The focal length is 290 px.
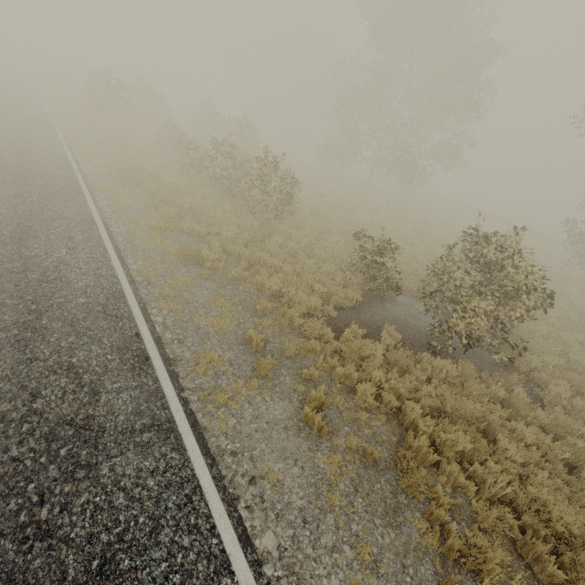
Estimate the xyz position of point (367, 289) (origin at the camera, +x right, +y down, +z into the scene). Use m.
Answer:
(2.89, -0.12, 11.20)

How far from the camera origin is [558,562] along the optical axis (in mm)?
4672

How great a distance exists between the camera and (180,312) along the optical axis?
6824mm

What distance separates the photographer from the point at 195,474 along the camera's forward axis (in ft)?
13.2

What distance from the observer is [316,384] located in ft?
20.5

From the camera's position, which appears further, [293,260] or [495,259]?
[293,260]

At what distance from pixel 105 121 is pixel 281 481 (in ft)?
90.8

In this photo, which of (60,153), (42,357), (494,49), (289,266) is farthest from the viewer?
(494,49)

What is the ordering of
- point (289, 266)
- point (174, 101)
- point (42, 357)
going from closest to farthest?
point (42, 357) → point (289, 266) → point (174, 101)

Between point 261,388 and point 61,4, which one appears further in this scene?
point 61,4

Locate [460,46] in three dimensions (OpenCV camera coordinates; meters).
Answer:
(12.03, -17.67, 20.98)

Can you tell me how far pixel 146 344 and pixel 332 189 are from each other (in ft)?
76.3

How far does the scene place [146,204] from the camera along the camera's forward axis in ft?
38.7

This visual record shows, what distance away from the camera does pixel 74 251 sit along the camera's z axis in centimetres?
753

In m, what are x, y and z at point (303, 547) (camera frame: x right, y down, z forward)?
(0.14, 3.33, 3.81)

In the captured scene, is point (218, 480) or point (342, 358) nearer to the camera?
point (218, 480)

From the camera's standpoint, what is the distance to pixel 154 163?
1612 centimetres

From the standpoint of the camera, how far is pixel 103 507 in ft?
11.3

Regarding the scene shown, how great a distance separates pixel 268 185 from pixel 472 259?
849 cm

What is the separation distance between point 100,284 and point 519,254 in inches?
413

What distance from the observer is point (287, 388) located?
19.5 ft

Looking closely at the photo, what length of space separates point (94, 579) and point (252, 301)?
19.5 ft
